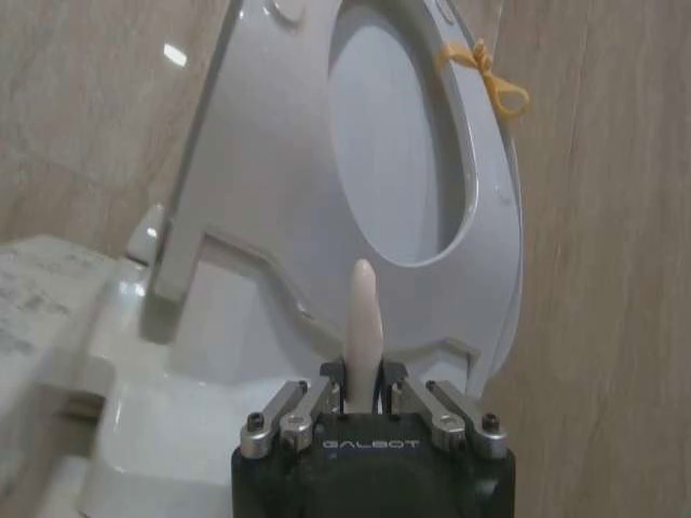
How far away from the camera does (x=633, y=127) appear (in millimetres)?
634

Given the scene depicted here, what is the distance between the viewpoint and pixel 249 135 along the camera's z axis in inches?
10.97

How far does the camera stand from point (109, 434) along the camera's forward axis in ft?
0.723

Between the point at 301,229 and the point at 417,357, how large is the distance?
0.175 metres

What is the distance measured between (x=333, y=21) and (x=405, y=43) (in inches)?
6.95

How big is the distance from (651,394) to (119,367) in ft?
2.206

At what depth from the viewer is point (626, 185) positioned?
0.617m

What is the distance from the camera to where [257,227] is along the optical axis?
0.292 meters

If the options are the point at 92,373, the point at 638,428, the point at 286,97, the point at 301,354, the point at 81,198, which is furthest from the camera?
the point at 638,428

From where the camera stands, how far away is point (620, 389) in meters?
0.543

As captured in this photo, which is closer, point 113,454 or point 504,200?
point 113,454

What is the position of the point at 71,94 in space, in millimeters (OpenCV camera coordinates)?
(-360, -166, 459)

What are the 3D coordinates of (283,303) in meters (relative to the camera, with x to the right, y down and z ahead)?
(-0.057, 0.028, 0.318)

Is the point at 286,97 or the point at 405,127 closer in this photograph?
the point at 286,97

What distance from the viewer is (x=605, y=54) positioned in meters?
0.722

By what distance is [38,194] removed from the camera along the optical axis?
1.405 ft

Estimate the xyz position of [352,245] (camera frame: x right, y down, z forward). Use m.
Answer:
(0.006, -0.012, 0.323)

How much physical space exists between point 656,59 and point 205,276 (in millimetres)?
820

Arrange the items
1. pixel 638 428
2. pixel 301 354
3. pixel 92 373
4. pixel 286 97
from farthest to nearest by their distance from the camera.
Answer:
pixel 638 428
pixel 301 354
pixel 286 97
pixel 92 373

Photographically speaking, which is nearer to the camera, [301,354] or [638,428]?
[301,354]

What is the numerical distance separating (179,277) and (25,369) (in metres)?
0.148

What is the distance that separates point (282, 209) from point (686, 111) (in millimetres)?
694

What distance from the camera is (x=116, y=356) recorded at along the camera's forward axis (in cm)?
25.4
